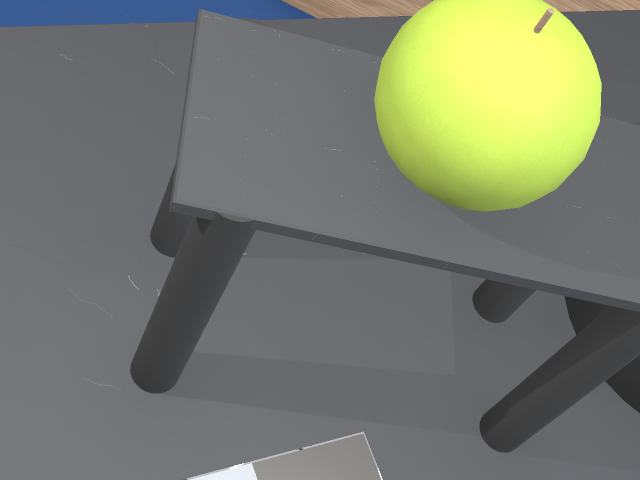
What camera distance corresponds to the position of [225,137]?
1.284 feet

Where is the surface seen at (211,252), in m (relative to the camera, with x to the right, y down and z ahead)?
(-0.041, 0.005, 0.393)

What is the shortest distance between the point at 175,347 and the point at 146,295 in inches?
2.89

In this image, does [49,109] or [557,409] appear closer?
[557,409]

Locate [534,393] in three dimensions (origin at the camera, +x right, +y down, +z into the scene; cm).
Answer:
(10.3, 7.4, 50.0)

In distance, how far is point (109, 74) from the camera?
0.59m

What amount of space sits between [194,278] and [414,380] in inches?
7.14

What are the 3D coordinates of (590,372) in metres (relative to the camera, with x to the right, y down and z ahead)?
(0.121, 0.059, 0.467)

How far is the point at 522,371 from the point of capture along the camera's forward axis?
57.6cm

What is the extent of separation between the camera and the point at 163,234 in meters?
0.53

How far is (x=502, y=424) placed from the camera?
20.77 inches

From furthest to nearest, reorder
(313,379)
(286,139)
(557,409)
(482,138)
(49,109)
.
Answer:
(49,109) → (313,379) → (557,409) → (286,139) → (482,138)

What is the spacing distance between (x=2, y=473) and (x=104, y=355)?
0.241ft

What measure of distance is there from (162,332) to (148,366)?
1.35 inches

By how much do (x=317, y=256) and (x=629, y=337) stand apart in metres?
0.19

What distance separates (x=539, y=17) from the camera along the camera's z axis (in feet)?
1.20

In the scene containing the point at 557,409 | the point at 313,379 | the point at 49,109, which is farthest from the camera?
the point at 49,109

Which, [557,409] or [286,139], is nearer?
[286,139]

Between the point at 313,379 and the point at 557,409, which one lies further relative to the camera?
the point at 313,379

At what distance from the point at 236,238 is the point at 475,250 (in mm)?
93

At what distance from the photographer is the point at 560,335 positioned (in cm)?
59.8

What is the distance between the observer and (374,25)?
0.68m

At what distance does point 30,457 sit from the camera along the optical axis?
46.3 centimetres
